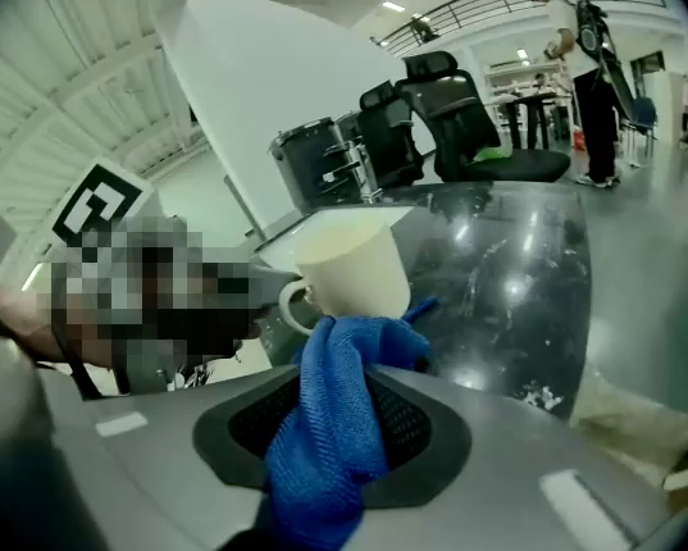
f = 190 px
Pick the nearer of the spot at pixel 215,236 and the spot at pixel 279,213.
the spot at pixel 279,213
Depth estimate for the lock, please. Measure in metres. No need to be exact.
can't see any lock
Point to a mug.
350,268
